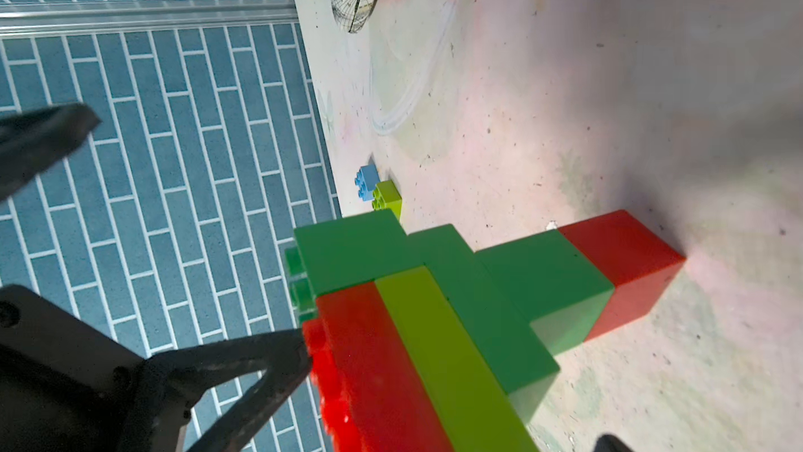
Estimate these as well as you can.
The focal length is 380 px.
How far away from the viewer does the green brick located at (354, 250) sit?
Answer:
The green brick located at (354, 250) sits about 13.0 centimeters away.
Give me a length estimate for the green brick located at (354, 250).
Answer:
My estimate is 4.2 centimeters.
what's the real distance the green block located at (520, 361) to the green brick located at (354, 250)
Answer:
Straight line: 6.1 centimeters.
